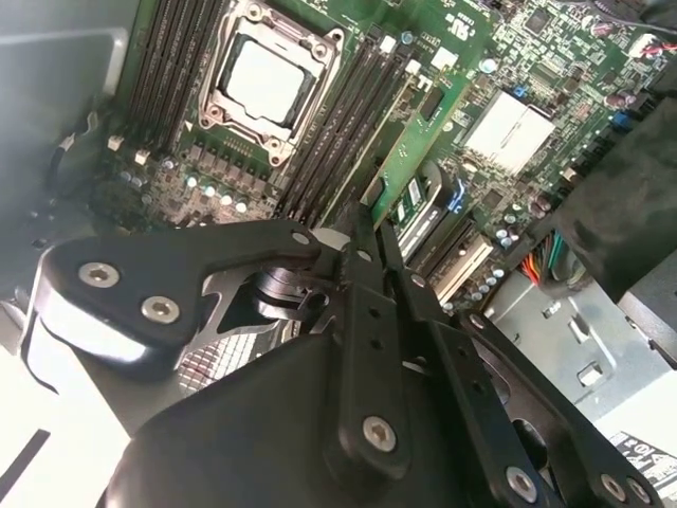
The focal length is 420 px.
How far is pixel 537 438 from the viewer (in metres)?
0.099

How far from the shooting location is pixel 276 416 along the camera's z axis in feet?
0.227

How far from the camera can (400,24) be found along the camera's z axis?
25.9 centimetres

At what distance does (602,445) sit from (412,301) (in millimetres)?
55

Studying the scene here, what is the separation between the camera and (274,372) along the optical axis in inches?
3.05

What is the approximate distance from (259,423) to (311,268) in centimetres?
5.7

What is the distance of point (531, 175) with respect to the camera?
301 millimetres

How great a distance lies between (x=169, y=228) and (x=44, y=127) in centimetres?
12.1

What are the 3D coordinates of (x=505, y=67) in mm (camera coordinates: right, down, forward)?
(108, -118, 266)

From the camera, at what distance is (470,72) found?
0.884 feet

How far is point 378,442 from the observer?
0.064 m

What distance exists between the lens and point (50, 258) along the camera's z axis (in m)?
0.073

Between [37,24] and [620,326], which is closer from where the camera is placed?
[37,24]

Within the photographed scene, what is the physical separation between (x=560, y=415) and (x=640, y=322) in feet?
0.486

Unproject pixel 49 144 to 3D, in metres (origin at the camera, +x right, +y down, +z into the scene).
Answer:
(-0.176, -0.065, 0.254)

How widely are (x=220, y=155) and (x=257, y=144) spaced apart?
3.2 cm

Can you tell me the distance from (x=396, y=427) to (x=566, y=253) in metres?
0.271

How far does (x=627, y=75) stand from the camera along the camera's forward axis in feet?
0.862

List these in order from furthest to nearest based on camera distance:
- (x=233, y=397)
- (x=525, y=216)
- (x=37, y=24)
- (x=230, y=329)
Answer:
(x=525, y=216)
(x=37, y=24)
(x=230, y=329)
(x=233, y=397)

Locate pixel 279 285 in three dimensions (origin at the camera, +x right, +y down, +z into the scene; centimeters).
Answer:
(-1.5, 0.9, 11.3)

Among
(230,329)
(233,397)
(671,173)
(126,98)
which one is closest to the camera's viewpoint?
(233,397)

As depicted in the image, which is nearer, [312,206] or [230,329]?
[230,329]

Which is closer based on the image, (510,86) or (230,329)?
(230,329)
